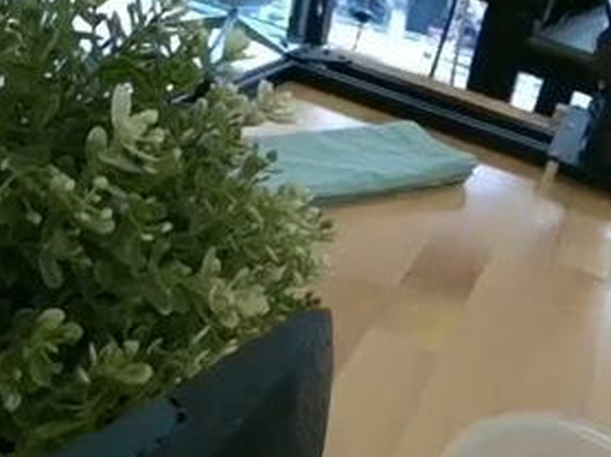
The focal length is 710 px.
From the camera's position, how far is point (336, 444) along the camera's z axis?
0.36 metres

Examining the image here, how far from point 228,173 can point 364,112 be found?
559mm

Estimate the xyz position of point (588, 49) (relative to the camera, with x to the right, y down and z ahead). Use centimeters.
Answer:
(40.8, -26.1, 97.3)

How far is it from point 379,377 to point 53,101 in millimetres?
263

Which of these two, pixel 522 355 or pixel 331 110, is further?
pixel 331 110

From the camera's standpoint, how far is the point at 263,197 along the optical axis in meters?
0.22

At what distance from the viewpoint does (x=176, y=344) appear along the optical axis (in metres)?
0.21

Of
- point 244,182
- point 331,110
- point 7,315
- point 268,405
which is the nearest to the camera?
point 268,405

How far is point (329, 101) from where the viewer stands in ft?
2.56

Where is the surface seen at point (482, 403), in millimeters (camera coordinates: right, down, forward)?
(102, 101, 399)

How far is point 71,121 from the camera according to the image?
0.21 metres

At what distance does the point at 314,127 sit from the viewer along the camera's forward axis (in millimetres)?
710

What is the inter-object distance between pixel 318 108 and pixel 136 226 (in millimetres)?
586

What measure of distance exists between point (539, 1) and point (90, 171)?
3.070 feet

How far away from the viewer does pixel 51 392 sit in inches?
7.50

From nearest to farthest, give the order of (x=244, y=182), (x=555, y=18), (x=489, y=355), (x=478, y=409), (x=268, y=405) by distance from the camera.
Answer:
(x=268, y=405) → (x=244, y=182) → (x=478, y=409) → (x=489, y=355) → (x=555, y=18)

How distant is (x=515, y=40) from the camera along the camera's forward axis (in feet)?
3.36

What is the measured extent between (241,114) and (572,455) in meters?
0.18

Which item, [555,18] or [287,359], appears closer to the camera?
[287,359]

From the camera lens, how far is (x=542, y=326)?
1.557 feet

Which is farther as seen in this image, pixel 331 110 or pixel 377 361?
pixel 331 110

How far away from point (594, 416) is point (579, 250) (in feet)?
0.69

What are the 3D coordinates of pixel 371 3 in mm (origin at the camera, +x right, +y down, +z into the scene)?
(276, -930, 2911)
